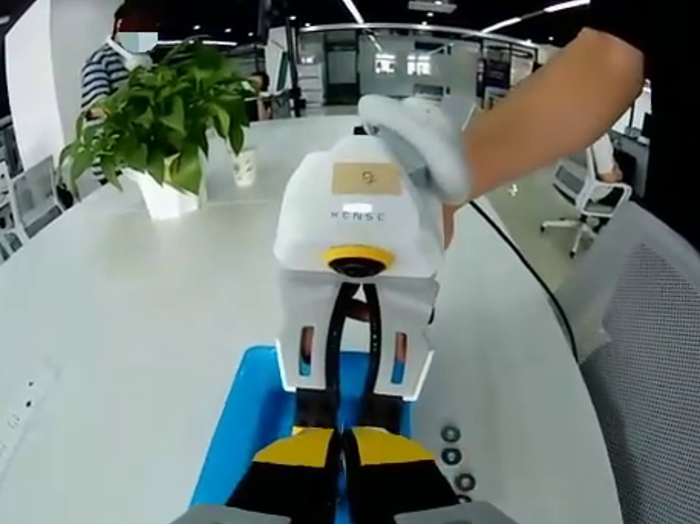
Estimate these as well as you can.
Quick one: depth of the spot at (x=369, y=187) in m? Answer in JSON.
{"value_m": 0.112}
camera to the spot at (x=399, y=46) distance pls
(Unit: m) Answer in JSON.
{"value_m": 4.910}
How far away from the viewer does the spot at (x=290, y=310) sit in m? Answer in JSON.
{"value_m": 0.169}
How far is the spot at (x=402, y=236) from where the picture was taken in m? Answer in JSON.
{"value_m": 0.113}
How far apart, point to point, are the spot at (x=290, y=310) and the spot at (x=299, y=42) in m? Answer in JSON.
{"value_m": 6.394}
If I'm looking through this camera, how far away is the spot at (x=299, y=42) in m? Answer in JSON.
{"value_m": 4.960}
How long would a straight line from the spot at (x=173, y=422) to the spot at (x=369, y=187) be in m? Answer in JSON.
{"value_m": 0.251}
